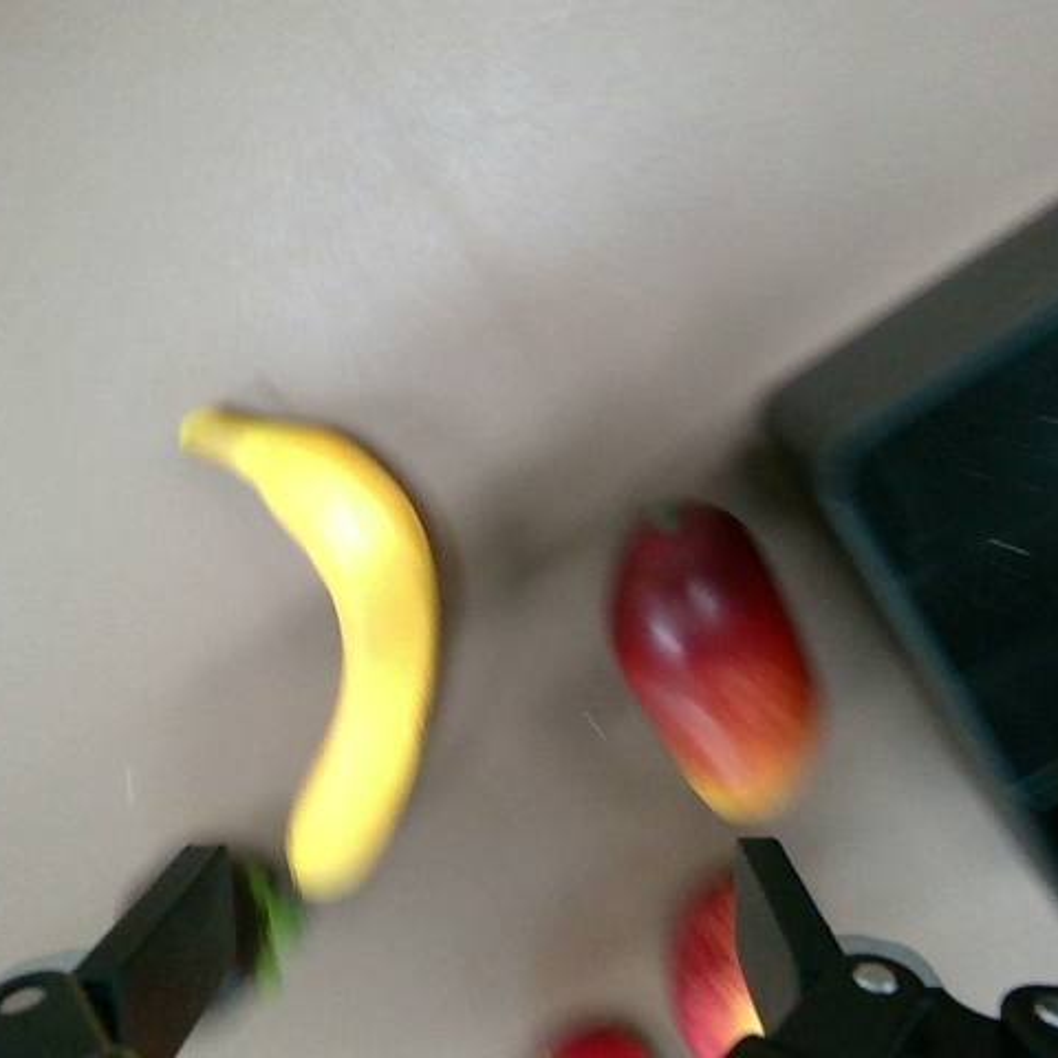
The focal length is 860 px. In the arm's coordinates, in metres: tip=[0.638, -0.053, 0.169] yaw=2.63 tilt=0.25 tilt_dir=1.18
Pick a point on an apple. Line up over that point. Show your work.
Apple: pixel (706, 973)
Going straight down, the gripper lands at: (500, 558)
Offset right in the picture ≈ 0.075 m
Offset up in the picture ≈ -0.154 m
Picture right, in the arm's axes = (cos(yaw), sin(yaw)) = (cos(2.63), sin(2.63)) = (-0.872, 0.490)
Picture up, in the arm's axes = (-sin(yaw), cos(yaw)) = (-0.490, -0.872)
Move = offset right · picture right + offset up · picture up = 0.075 · (-0.872, 0.490) + (-0.154) · (-0.490, -0.872) = (0.010, 0.171) m
Goal = tip + move = (0.638, -0.053) + (0.010, 0.171) = (0.648, 0.118) m
Distance to move = √(0.010² + 0.171²) = 0.171 m
Lined up to begin with (within 0.02 m)? 0.171 ≥ 0.02, so no
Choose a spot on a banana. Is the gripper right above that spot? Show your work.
Banana: pixel (369, 638)
Going straight down, the gripper lands at: (500, 558)
Offset right in the picture ≈ -0.045 m
Offset up in the picture ≈ -0.015 m
Picture right, in the arm's axes = (cos(yaw), sin(yaw)) = (cos(2.63), sin(2.63)) = (-0.872, 0.490)
Picture up, in the arm's axes = (-sin(yaw), cos(yaw)) = (-0.490, -0.872)
Move = offset right · picture right + offset up · picture up = -0.045 · (-0.872, 0.490) + (-0.015) · (-0.490, -0.872) = (0.047, -0.009) m
Goal = tip + move = (0.638, -0.053) + (0.047, -0.009) = (0.685, -0.062) m
Distance to move = √(0.047² + (-0.009)²) = 0.048 m
Lined up (within 0.02 m)? 0.048 ≥ 0.02, so no
